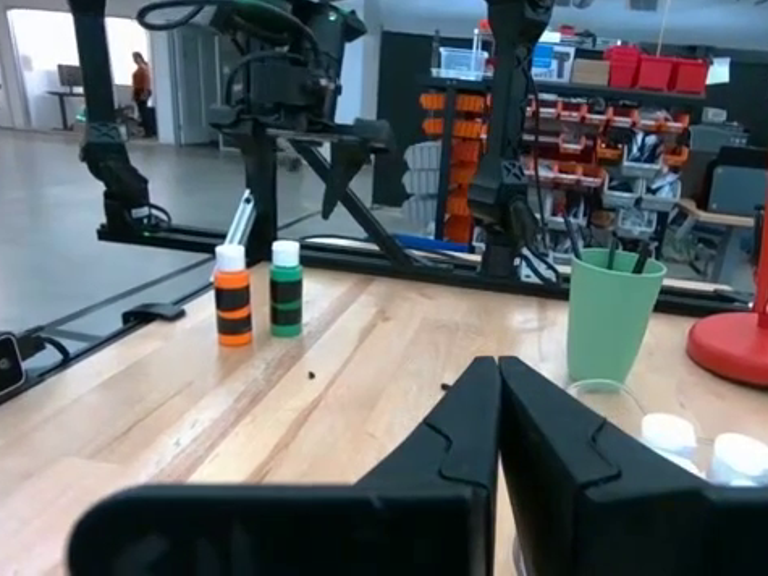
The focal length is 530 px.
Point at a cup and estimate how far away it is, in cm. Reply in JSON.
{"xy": [611, 303], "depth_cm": 47.4}
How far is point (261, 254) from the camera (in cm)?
78.8
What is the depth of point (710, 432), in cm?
45.7
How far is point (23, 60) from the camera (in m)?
4.742
